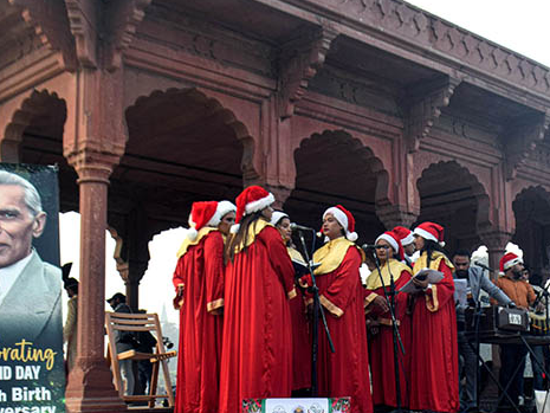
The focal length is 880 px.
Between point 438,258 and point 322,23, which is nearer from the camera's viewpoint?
point 438,258

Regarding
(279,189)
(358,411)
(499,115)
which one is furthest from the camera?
(499,115)

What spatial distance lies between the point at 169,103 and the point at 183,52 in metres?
1.89

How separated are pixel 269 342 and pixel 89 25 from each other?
12.8ft

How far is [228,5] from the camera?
9307 mm

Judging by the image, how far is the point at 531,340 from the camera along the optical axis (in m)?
8.73

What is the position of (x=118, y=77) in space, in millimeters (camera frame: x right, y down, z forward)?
(-1553, -1288, 8948)

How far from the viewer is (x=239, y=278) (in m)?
6.70

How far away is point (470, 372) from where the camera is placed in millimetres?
8928

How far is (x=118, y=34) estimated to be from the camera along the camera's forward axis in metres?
8.83

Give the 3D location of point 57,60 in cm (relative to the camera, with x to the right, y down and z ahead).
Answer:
(-218, -146, 904)

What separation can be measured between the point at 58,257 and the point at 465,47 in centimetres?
770

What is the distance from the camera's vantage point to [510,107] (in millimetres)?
12527

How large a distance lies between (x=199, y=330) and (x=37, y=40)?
417 centimetres

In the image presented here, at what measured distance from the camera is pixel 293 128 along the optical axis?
10.4 meters

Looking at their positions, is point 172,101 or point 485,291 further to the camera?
point 172,101

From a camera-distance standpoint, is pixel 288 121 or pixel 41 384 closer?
pixel 41 384

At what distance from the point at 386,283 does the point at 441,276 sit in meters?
0.61

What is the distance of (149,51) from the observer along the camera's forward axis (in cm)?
919

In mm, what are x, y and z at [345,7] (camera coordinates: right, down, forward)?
(834, -2331, 10293)

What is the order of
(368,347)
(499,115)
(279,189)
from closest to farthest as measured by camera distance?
(368,347) < (279,189) < (499,115)

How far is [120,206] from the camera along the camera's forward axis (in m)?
15.5

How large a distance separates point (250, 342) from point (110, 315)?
12.6 ft
